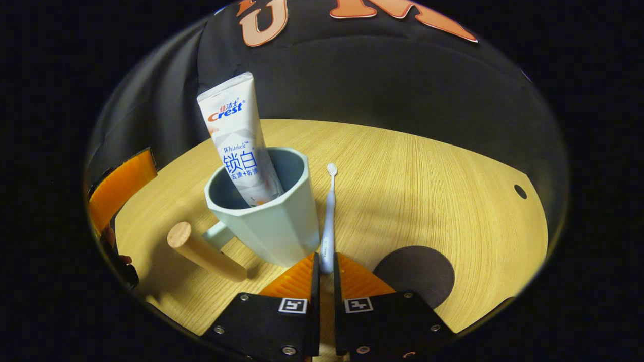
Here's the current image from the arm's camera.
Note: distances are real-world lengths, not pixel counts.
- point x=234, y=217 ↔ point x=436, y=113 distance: 17.0 inches
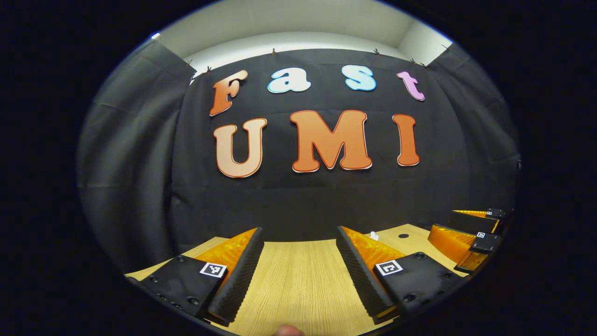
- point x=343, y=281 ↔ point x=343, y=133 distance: 17.1 inches
